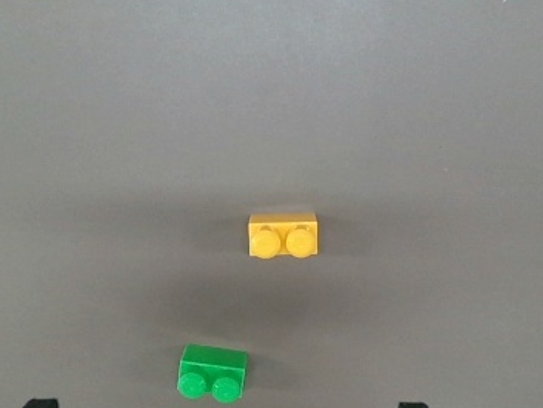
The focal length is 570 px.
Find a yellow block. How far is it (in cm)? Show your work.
Pixel: (278, 235)
Endpoints: (248, 235), (316, 235)
Apparent size = 316 − 248 = 68 px
Physical size ≈ 6.1 cm
Depth = focal length × physical size / apparent size = 570 × 6.1 / 68 = 51.1 cm
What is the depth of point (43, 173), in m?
0.543
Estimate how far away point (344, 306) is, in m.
0.566
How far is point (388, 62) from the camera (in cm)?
52.0
